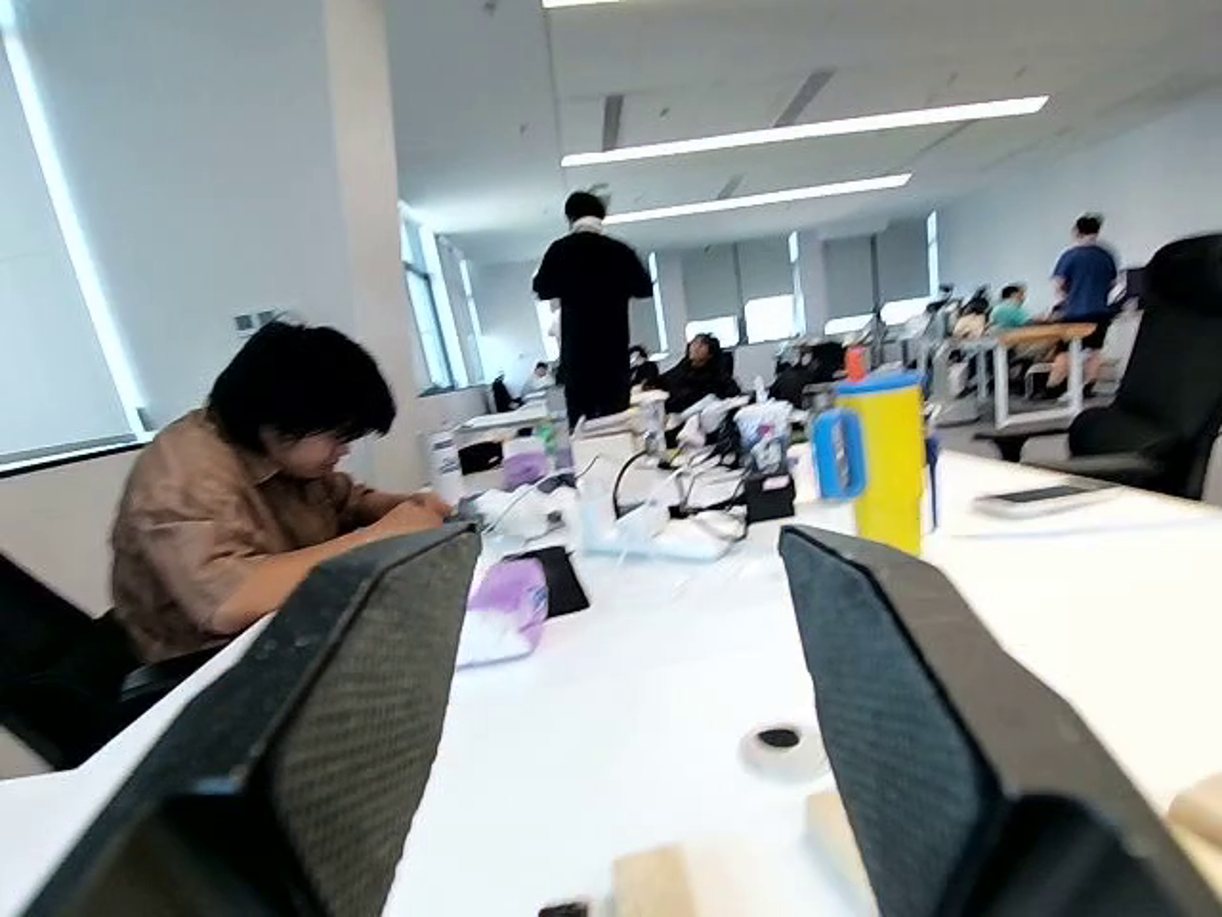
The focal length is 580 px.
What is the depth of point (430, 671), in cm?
8.0
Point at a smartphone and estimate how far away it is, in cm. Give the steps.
Pixel: (1020, 505)
Opposite edges: (979, 511), (1114, 488)
Size in the image = sqrt((1114 - 979)^2 + (511 - 488)^2) = 137 px
Real size ≈ 17.4 cm
Distance from the camera = focal length * real size / size in the image = 580 * 17.4 / 137 = 73.7 cm
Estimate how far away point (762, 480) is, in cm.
84.9
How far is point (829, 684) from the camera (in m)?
0.081
